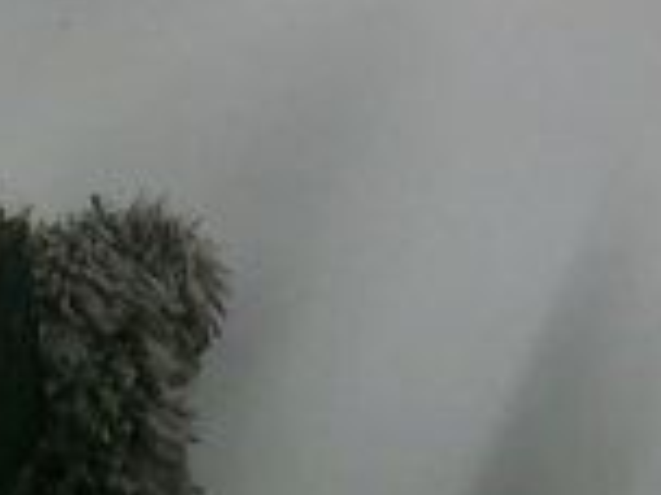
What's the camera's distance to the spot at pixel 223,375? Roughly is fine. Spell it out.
Fourteen centimetres
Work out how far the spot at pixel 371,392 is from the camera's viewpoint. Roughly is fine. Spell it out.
Fourteen centimetres
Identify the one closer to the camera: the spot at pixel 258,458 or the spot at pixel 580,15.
The spot at pixel 258,458
